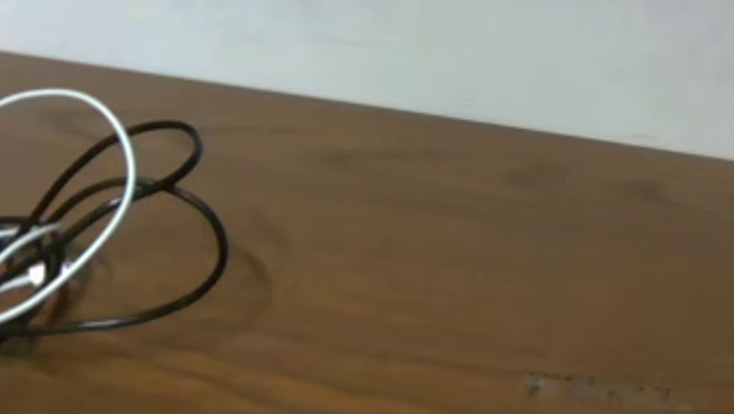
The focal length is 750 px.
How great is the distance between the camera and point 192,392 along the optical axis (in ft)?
1.09

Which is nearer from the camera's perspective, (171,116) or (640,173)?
(640,173)

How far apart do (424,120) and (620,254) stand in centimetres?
20.8

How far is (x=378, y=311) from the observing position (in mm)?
384

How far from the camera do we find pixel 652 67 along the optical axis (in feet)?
1.76

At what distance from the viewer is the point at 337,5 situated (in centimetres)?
57.3

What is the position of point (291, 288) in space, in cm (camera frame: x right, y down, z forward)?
(-3.8, 4.3, 40.0)

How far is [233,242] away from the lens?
17.09 inches

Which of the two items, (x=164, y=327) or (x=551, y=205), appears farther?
(x=551, y=205)

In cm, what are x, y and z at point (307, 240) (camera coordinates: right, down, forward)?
(-3.2, 2.0, 43.9)

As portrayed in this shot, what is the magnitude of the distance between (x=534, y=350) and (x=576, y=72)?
26.7 cm

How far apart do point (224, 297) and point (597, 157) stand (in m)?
0.30

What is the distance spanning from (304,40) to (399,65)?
74 millimetres

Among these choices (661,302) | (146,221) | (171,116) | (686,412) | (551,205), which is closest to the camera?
(686,412)

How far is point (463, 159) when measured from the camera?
0.54 m

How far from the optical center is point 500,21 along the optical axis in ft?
1.80

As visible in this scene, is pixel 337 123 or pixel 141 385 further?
pixel 337 123

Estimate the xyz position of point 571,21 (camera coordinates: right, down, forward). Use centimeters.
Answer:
(15.0, -13.5, 53.5)

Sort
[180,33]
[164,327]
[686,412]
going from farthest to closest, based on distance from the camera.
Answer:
1. [180,33]
2. [164,327]
3. [686,412]

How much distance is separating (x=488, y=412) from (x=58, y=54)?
1.598ft

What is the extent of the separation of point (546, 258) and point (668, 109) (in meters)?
0.20

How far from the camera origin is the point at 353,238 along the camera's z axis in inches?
17.46

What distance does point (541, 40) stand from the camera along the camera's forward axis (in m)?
0.55
